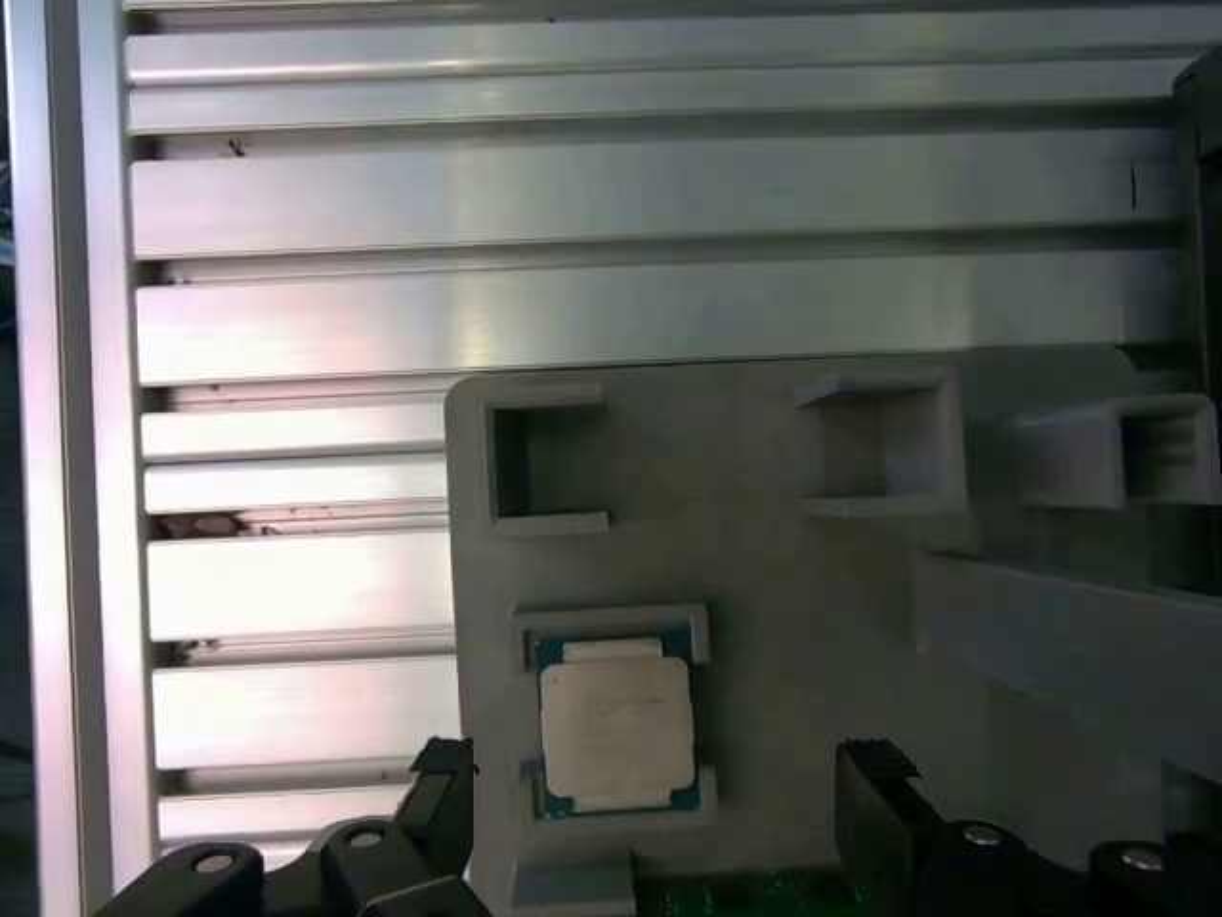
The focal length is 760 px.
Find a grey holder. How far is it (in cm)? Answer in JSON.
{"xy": [1114, 453], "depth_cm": 19.6}
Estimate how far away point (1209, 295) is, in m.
0.226
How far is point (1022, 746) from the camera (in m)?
0.234
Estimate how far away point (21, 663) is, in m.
1.046
